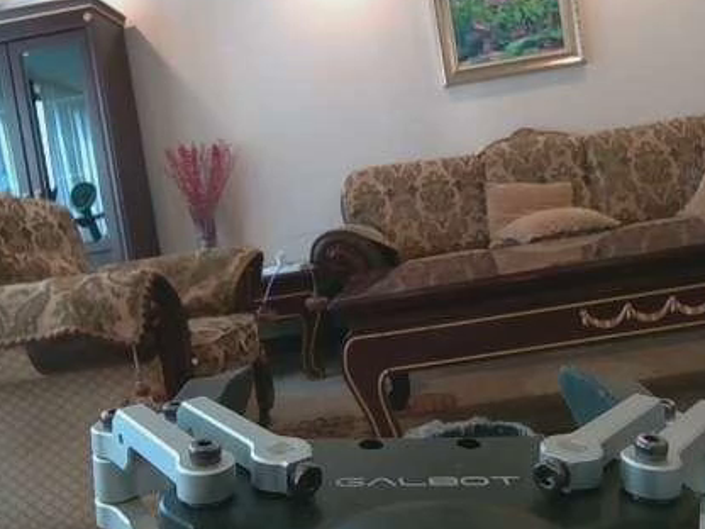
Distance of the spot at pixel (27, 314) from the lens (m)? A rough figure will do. About 1.49 meters from the camera.
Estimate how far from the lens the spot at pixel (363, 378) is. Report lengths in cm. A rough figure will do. The camera is 174 centimeters from the spot at pixel (363, 378).
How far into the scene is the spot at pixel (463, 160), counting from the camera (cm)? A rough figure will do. The spot at pixel (463, 160) sits about 357 centimeters away.
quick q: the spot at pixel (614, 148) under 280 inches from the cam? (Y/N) Y
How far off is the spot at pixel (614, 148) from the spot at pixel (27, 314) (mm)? approx 2929 millimeters
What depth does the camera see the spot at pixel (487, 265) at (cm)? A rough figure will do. Roughly 196 centimeters.
